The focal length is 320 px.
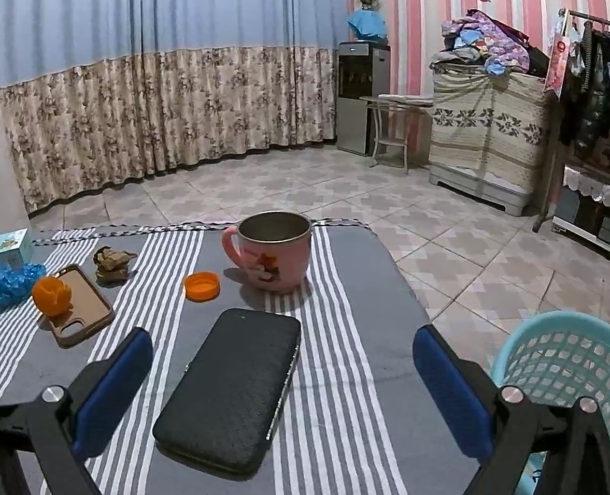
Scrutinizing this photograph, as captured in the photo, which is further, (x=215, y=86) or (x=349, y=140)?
(x=349, y=140)

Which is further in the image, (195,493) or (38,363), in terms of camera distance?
(38,363)

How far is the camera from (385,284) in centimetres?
36.0

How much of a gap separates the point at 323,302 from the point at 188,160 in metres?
2.32

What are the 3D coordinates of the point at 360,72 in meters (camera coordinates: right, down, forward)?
(0.507, -1.500, 2.431)

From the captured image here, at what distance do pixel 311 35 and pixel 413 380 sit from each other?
2.93 meters

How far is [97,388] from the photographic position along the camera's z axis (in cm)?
6.7

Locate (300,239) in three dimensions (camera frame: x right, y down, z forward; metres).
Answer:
(-0.005, -0.008, 0.313)

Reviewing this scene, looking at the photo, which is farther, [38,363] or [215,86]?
[215,86]

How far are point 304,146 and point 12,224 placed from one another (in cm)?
252.8

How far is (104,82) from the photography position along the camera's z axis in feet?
5.34

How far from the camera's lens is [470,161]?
70.13 inches

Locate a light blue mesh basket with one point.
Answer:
[585,391]

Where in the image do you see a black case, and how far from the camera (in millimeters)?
(230,389), 219 millimeters

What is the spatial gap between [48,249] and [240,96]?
2.31m

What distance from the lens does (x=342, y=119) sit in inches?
108.80

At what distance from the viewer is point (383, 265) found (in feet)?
1.29

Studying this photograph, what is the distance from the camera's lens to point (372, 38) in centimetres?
228.5

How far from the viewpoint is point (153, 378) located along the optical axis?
23.6 cm
